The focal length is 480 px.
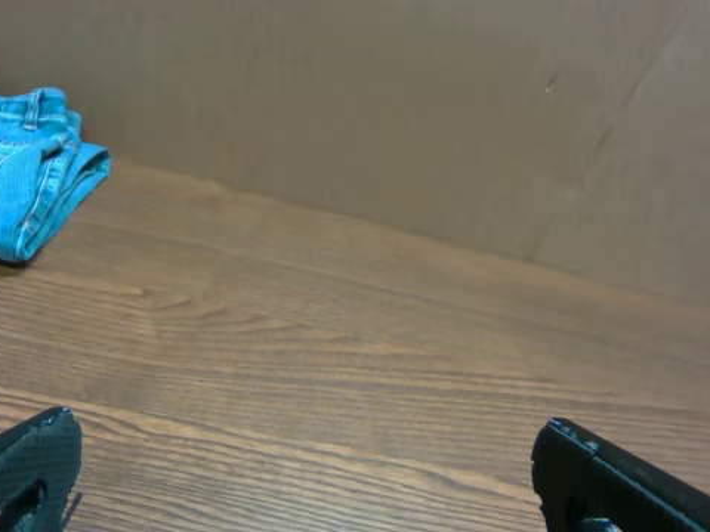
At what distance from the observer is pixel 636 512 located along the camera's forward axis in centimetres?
7.1

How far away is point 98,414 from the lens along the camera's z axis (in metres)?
0.27

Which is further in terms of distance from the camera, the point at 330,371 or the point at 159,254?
the point at 159,254

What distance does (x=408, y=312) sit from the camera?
18.64 inches

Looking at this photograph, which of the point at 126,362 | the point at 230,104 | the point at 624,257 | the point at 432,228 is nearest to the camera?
the point at 126,362

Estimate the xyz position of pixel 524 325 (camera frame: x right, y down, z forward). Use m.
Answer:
(0.177, 0.063, 0.525)

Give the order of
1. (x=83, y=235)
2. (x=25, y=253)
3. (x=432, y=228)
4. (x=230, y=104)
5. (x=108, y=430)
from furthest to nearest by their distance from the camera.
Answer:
1. (x=432, y=228)
2. (x=230, y=104)
3. (x=83, y=235)
4. (x=25, y=253)
5. (x=108, y=430)

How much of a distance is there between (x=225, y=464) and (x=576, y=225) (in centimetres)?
56.6

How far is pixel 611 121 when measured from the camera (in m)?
0.59

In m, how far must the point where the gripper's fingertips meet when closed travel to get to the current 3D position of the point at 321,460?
0.22

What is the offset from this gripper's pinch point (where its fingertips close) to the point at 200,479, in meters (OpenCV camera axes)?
(-0.075, 0.083, 0.161)

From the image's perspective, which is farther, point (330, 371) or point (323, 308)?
point (323, 308)

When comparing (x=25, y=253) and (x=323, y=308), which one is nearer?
(x=25, y=253)

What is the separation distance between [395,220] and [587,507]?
22.16 inches

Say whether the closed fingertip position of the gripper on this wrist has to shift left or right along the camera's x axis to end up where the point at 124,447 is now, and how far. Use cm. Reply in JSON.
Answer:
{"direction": "left", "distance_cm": 11.8}

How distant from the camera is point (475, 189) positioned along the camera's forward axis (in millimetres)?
624

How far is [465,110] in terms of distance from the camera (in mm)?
568

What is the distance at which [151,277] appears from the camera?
0.39 metres

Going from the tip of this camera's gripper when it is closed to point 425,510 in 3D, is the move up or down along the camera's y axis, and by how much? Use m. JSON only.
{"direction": "down", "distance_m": 0.112}

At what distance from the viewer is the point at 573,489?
8.6 centimetres

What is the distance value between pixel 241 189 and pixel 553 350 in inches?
15.56

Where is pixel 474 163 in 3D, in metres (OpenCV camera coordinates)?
(0.144, -0.126, 0.605)

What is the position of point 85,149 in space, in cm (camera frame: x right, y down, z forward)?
(-27.7, -11.9, 46.8)

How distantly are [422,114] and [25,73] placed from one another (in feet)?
1.46

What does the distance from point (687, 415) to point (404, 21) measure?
1.564ft

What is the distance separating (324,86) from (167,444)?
1.356 ft

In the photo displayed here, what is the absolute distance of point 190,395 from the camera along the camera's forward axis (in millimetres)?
301
